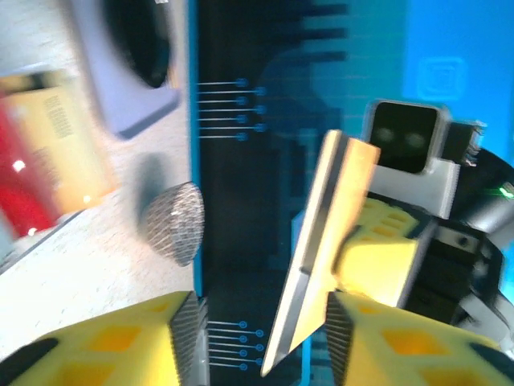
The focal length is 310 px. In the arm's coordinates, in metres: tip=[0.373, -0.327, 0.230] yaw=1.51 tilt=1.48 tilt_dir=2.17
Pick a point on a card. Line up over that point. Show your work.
Card: at (320, 241)
Spot straight below the gripper: left of the picture
Gap right in the picture ~ 0.017 m
Gap up in the picture ~ 0.020 m
Picture right, in the arm's axes = (cos(yaw), sin(yaw)) = (cos(1.51), sin(1.51)) = (0.061, 0.998)
Picture up, in the arm's axes = (-sin(yaw), cos(yaw)) = (-0.998, 0.061)
Move = gap right * picture right + gap up * picture up = 0.017 * (0.061, 0.998) + 0.020 * (-0.998, 0.061) = (-0.019, 0.018) m
Target = tip + move = (0.373, -0.327) + (-0.019, 0.018) = (0.354, -0.309) m
Distance to move = sqrt((-0.019)**2 + 0.018**2) = 0.026 m
Lined up before the move (within 0.02 m)? 0.026 >= 0.02, so no
